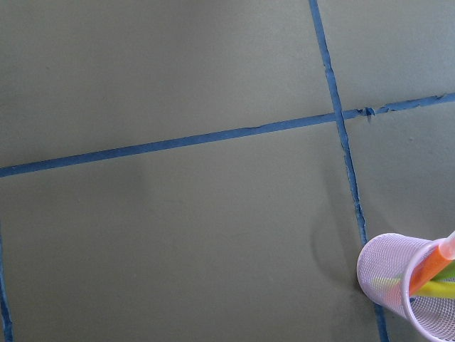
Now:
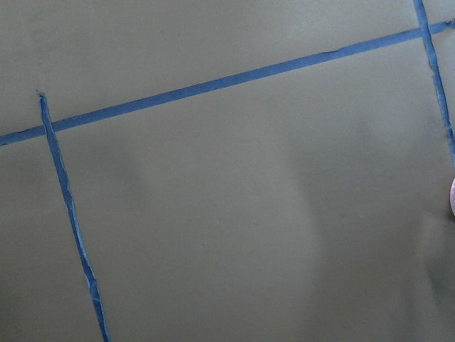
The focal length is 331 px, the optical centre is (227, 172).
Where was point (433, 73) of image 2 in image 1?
[344, 153]
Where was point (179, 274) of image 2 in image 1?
[93, 323]
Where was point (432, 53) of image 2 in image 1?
[344, 135]
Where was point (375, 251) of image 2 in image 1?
[284, 315]
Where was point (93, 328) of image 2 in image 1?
out of view
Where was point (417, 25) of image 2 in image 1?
[332, 110]
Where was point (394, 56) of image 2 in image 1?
[309, 136]
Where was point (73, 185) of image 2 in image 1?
[5, 229]
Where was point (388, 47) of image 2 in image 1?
[305, 127]
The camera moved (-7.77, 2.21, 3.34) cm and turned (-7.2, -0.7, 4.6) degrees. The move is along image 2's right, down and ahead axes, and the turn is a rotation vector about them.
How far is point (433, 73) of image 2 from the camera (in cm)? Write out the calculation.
In image 1: (344, 153)
Lens distortion: small
Without the rotation = (344, 153) rotated by (7.2, 0.7, -4.6) degrees = (347, 101)
Shift in x = 347 - 433 = -86 px
Pixels from centre = 347 - 227 = 120 px
Depth = (focal length * move right - pixels from centre * move ahead) / shift = (331 * (-7.77) - 120 * 3.34) / (-86) = (-2571.87 - 400.8) / (-86) = -2972.67 / (-86) = 34.6 cm
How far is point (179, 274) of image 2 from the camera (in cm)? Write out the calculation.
In image 1: (93, 323)
Lens distortion: small
Without the rotation = (93, 323) rotated by (7.2, 0.7, -4.6) degrees = (114, 284)
Shift in x = 114 - 179 = -65 px
Pixels from centre = 114 - 227 = -113 px
Depth = (focal length * move right - pixels from centre * move ahead) / shift = (331 * (-7.77) - (-113) * 3.34) / (-65) = (-2571.87 - (-377.42)) / (-65) = -2194.45 / (-65) = 33.8 cm
